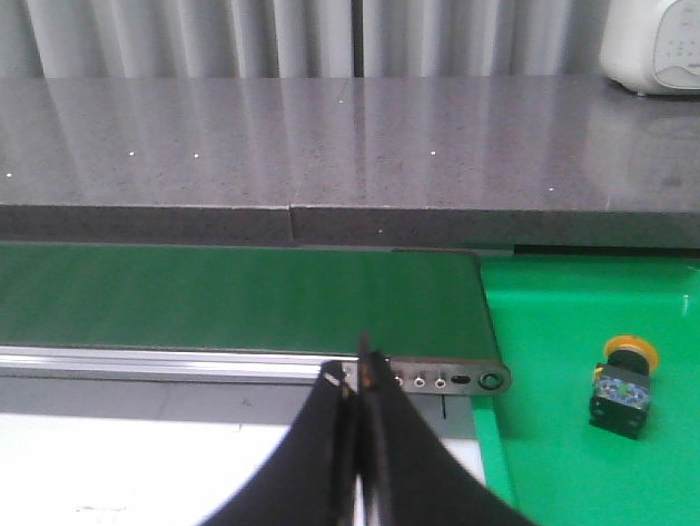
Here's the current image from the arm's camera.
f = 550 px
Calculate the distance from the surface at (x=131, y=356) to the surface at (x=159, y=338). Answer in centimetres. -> around 2.2 centimeters
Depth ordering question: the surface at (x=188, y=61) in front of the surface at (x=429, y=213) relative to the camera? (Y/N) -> N
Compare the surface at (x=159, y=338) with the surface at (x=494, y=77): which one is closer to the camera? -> the surface at (x=159, y=338)
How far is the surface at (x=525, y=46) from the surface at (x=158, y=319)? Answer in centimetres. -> around 96.6 centimeters
